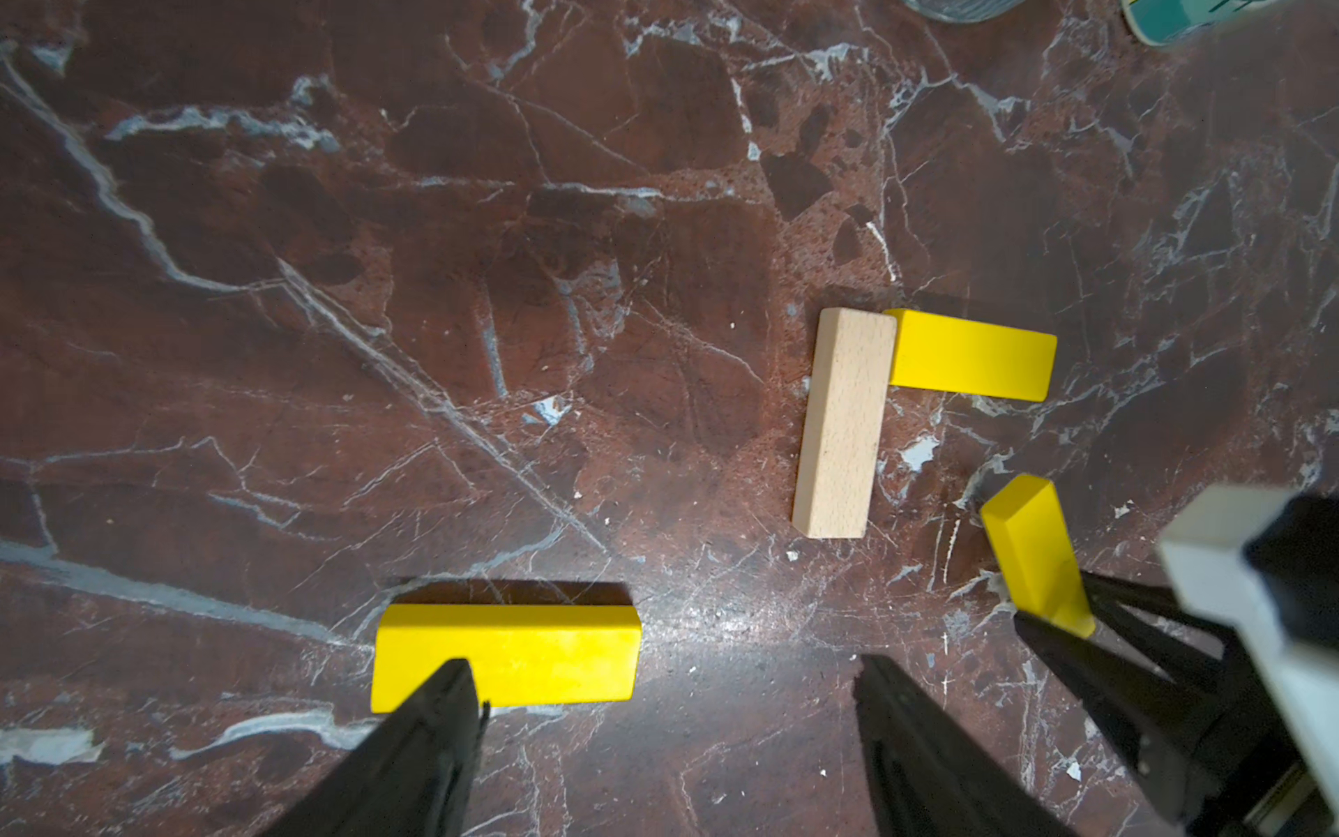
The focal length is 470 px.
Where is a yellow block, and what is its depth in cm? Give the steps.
Pixel: (541, 652)
Endpoints: (374, 658), (637, 658)
Size in the image = 637 − 374 = 263 px
Actual size ≈ 8.9 cm
Distance from the camera = focal length × actual size ÷ size in the image = 470 × 8.9 ÷ 263 = 15.9 cm
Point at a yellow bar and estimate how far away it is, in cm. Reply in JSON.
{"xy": [955, 356], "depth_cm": 20.5}
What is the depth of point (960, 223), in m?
0.21
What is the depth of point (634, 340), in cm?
17.9
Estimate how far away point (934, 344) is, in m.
0.20
